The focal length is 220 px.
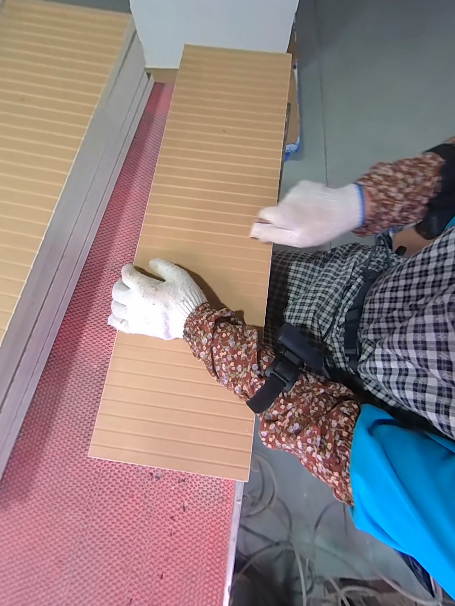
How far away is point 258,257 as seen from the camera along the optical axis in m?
0.359

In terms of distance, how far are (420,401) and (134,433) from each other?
1.101 ft

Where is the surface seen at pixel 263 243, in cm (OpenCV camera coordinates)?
(5.9, -9.8, 35.9)

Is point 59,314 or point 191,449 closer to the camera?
point 191,449

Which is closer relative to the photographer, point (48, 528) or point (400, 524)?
point (400, 524)

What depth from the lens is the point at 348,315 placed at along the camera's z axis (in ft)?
1.303

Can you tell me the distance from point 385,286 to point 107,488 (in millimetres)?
483

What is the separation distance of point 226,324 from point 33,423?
0.330 m

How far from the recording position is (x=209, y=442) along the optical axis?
0.304 meters

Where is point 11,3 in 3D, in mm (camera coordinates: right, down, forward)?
(-350, -485, 354)

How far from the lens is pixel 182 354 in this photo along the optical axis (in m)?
0.330

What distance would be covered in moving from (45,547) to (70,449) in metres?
0.112

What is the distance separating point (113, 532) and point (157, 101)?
731 millimetres

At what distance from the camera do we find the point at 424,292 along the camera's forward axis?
0.252m

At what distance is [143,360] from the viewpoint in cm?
33.0

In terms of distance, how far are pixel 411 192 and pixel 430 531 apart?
331 millimetres

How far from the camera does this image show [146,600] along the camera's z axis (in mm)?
280

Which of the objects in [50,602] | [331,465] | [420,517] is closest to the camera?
[420,517]

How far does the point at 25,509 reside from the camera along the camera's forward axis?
30.2cm

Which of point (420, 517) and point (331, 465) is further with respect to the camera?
point (331, 465)

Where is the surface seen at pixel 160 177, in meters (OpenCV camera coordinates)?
(-0.118, -0.222, 0.387)

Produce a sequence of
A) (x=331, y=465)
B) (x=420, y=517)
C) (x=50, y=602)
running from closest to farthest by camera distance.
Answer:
(x=420, y=517) → (x=331, y=465) → (x=50, y=602)

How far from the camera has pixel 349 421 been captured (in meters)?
0.235
